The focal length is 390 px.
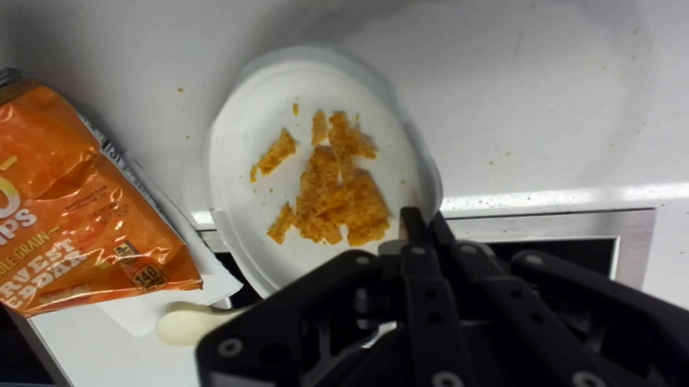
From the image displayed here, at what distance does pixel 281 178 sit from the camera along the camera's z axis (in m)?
0.208

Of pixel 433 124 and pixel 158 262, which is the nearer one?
pixel 433 124

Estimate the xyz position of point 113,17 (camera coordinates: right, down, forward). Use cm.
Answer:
(-12.7, -9.7, 21.5)

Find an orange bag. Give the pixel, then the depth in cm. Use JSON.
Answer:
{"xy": [80, 210], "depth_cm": 22.4}

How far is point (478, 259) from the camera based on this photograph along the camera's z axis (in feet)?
0.405

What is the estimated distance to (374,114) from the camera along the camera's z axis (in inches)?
6.64

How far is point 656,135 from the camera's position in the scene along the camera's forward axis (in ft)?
0.643

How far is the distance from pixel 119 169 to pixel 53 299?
84 mm

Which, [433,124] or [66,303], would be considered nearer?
[433,124]

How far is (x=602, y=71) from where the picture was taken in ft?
0.614

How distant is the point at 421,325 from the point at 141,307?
0.976ft

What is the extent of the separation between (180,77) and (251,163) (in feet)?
0.222

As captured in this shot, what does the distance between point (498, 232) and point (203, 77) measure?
0.192 metres

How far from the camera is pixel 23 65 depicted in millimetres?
238

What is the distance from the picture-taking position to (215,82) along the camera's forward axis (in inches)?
8.74

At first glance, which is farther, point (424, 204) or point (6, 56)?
point (6, 56)

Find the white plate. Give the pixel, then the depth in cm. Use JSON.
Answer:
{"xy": [237, 162], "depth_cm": 20.9}

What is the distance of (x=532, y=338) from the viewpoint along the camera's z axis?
8.1 cm

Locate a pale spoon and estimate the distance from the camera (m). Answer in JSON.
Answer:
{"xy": [183, 324], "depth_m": 0.307}

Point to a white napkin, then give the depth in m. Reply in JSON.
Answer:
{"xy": [224, 279], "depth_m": 0.286}

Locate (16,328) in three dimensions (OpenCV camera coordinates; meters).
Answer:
(-0.301, 0.121, 0.359)
